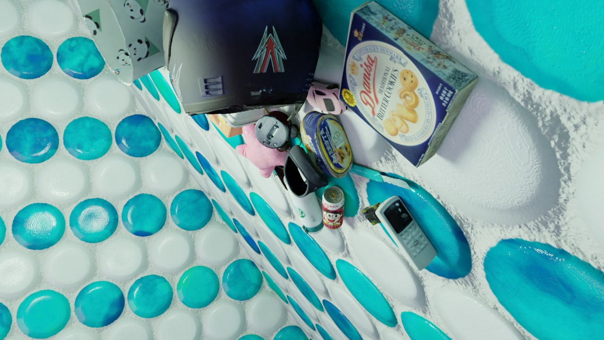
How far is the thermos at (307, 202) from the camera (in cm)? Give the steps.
Edge pixels: (288, 170), (318, 231)
Physical size parallel to the image plane ≈ 18.8 cm
Size in pixels = √((318 − 288)² + (231 − 170)²) = 68 px
Focal length ≈ 430 px
Distance = focal length × physical size ÷ size in pixels = 430 × 18.8 ÷ 68 = 118.9 cm
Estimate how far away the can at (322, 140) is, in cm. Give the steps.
Edge pixels: (310, 111), (342, 177)
Physical size parallel to the image plane ≈ 14.8 cm
Size in pixels = √((342 − 310)² + (177 − 111)²) = 73 px
Distance = focal length × physical size ÷ size in pixels = 430 × 14.8 ÷ 73 = 87.2 cm
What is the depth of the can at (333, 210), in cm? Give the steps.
Edge pixels: (333, 186), (333, 229)
Physical size parallel to the image plane ≈ 10.9 cm
Size in pixels = 229 − 186 = 43 px
Distance = focal length × physical size ÷ size in pixels = 430 × 10.9 ÷ 43 = 109.0 cm
